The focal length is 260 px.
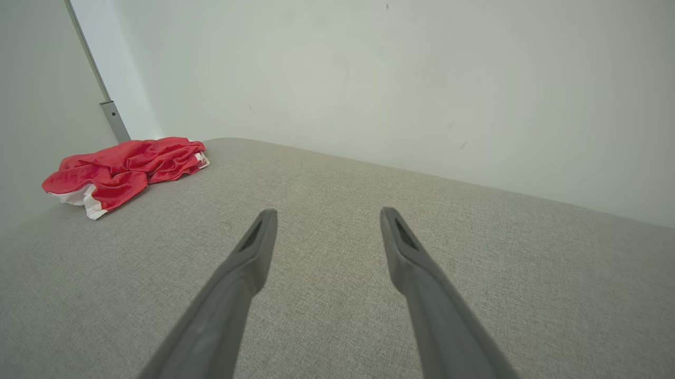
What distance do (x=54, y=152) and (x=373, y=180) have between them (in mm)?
1083

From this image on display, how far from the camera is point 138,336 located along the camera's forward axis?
20.8 cm

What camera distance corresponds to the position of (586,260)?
0.243 m

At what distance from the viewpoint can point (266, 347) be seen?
192 millimetres

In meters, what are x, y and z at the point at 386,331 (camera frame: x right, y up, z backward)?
(0.036, -0.093, -0.195)

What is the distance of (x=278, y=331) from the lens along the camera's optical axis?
7.88 inches

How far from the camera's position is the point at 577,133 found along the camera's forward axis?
43.5 cm

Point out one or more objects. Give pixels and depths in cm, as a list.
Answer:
- garment (119,169): 38.7 cm

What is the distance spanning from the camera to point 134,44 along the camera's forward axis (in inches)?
34.04

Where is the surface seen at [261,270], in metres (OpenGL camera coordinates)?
(-0.027, -0.022, -0.089)

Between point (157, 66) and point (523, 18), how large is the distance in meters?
1.039

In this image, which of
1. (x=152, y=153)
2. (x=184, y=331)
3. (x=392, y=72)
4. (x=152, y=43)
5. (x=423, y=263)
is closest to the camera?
(x=184, y=331)

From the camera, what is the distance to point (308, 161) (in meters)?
0.454

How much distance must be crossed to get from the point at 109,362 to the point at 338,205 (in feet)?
0.851

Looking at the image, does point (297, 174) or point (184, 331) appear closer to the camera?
point (184, 331)

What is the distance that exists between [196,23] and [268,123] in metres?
0.329

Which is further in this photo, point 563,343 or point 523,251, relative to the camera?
point 523,251

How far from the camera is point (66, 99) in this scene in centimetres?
79.5
